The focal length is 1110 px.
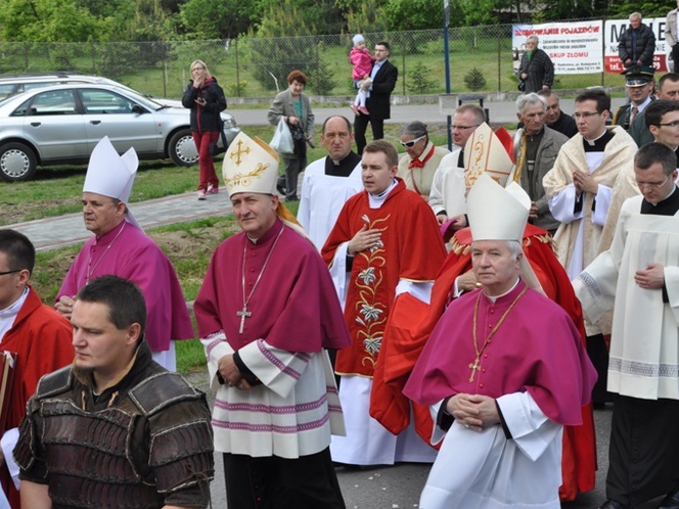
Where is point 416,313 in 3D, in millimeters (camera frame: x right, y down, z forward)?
(449, 342, 6474)

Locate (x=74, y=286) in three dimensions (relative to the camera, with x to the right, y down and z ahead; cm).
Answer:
(-146, 18, 610)

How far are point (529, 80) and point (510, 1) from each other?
2203 cm

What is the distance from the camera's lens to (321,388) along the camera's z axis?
18.9 ft

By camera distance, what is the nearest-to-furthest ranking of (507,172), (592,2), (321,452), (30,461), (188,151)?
(30,461), (321,452), (507,172), (188,151), (592,2)

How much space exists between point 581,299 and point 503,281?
5.92ft

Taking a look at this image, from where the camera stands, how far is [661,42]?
26.8 m

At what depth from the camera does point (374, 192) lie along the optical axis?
7224 mm

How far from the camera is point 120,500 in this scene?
12.0ft

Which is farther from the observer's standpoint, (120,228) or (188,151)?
(188,151)

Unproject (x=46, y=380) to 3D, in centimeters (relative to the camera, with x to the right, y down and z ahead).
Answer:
(-103, 44, 389)

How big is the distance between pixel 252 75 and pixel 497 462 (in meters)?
28.5

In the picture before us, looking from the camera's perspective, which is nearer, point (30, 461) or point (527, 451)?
point (30, 461)

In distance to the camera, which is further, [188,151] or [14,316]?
[188,151]

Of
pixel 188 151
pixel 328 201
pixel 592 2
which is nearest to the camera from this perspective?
pixel 328 201

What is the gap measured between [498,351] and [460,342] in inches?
8.4

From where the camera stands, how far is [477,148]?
6.84 metres

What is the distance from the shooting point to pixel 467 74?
1199 inches

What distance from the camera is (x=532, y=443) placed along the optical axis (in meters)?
4.82

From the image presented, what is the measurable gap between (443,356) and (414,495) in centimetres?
192

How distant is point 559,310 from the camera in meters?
4.91

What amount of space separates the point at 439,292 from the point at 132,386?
2.66m

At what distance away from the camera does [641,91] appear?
1136cm
